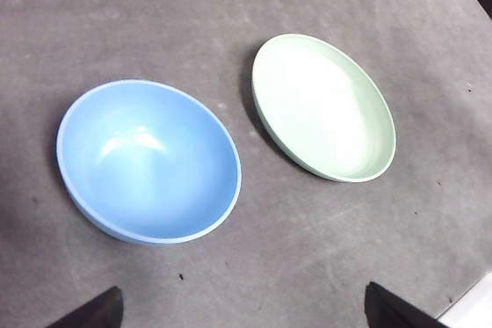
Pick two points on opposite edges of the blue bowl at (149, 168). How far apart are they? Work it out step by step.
Actual size ≈ 13.9 cm
Edges: (58, 161), (239, 161)
Size in the image = 239 − 58 = 181 px
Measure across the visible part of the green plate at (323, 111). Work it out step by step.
Actual size ≈ 19.7 cm
Edges: (261, 48), (384, 171)
Size in the image = √((384 − 261)² + (171 − 48)²) = 174 px
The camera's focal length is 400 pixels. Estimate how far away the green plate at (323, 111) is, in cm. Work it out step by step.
Depth = focal length × actual size ÷ size in the image = 400 × 19.7 ÷ 174 = 45.3 cm
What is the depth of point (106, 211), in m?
0.303
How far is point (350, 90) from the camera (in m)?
0.516
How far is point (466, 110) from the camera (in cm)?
66.8
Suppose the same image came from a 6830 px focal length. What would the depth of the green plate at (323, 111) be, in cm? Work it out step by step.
Depth = focal length × actual size ÷ size in the image = 6830 × 19.7 ÷ 174 = 773.3 cm
